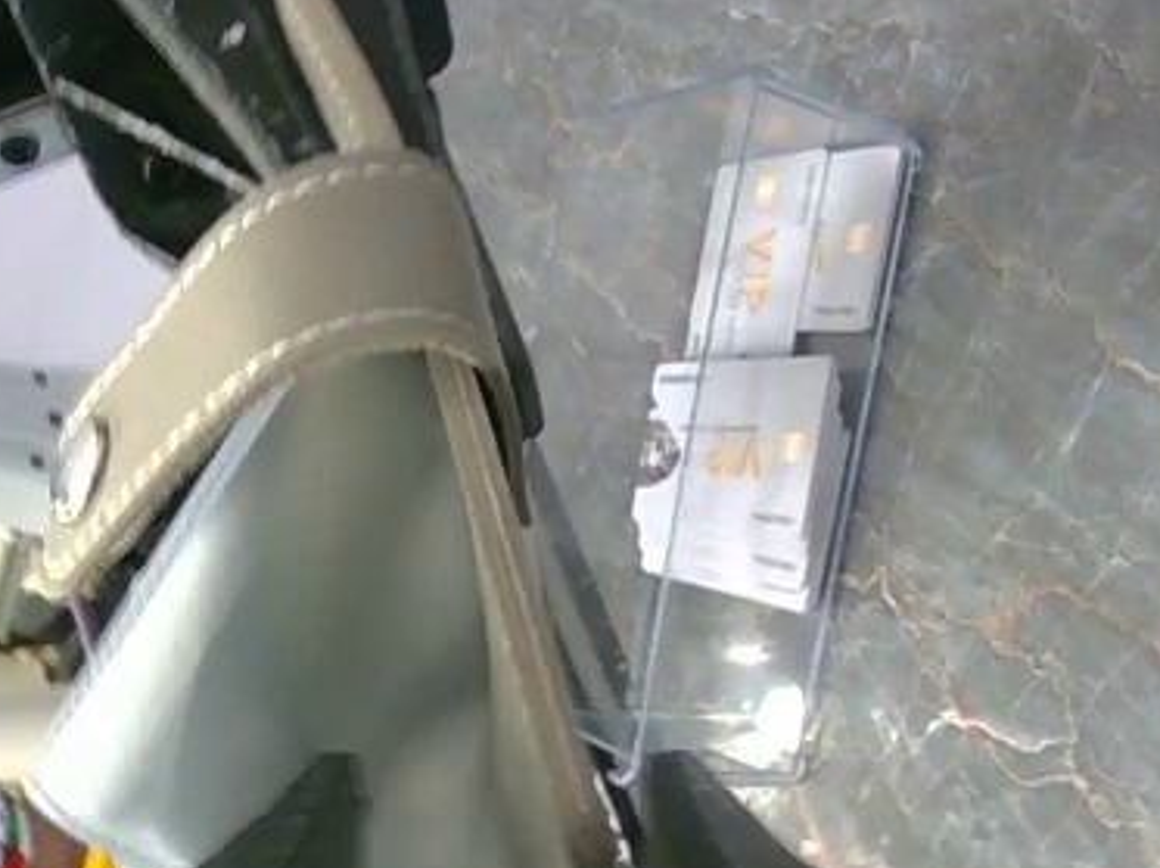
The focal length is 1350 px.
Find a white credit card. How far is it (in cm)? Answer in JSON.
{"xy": [866, 172], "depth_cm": 39.3}
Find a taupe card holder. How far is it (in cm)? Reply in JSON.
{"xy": [334, 623], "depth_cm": 13.6}
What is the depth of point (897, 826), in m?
0.370
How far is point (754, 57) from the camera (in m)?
0.453
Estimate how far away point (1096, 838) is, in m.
0.317
